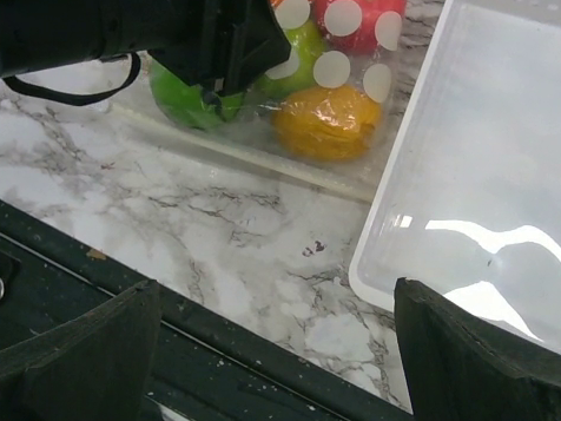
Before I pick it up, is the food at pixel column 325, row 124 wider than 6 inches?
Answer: no
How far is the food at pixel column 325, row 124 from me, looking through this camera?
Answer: Maybe 0.363 metres.
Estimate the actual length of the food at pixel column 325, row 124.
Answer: I'd say 0.084 metres.
